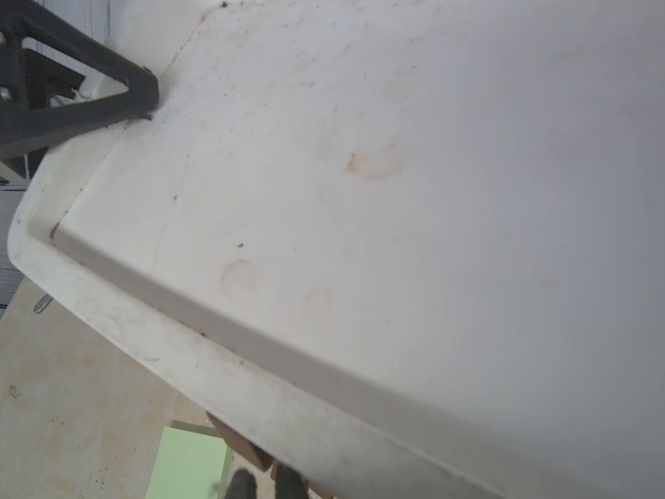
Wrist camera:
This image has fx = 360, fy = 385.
please estimate depth for the spot at pixel (x=522, y=138)
A) 0.06 metres
B) 0.03 metres
C) 0.11 metres
D) 0.01 metres
C
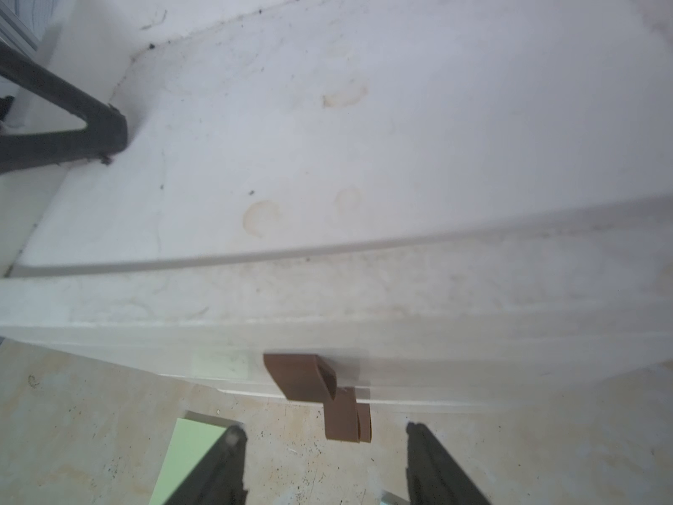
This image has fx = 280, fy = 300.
please estimate depth for the spot at pixel (x=622, y=51)
A) 0.09 metres
B) 0.36 metres
C) 0.18 metres
A
